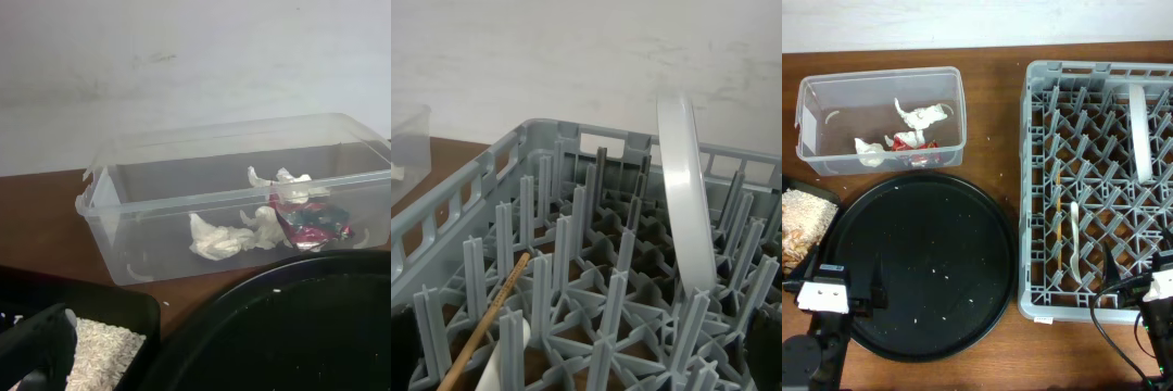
What's the left-right separation from the fingertips to the round tray at (336,325), in cm? A rough figure will do.
=> right by 7 cm
How far are the tips of the gripper jaws from the tub at (248,195), in cm? A rough figure will do.
=> 22 cm
How far into the scene is the round tray at (336,325), counting from the camera, in cm? A rough figure will do.
=> 29 cm
on the wrist cam picture how far up or down is the round tray at (336,325) from where the fingers aim
Give it in cm. A rough figure will do.
=> down by 15 cm
